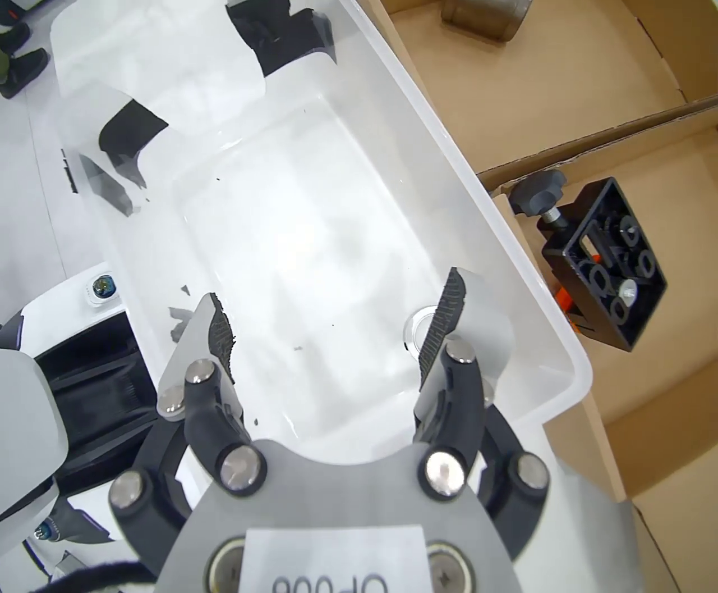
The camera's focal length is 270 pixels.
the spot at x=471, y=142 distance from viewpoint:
232 millimetres
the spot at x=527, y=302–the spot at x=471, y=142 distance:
164 millimetres
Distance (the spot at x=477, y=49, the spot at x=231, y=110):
242 millimetres
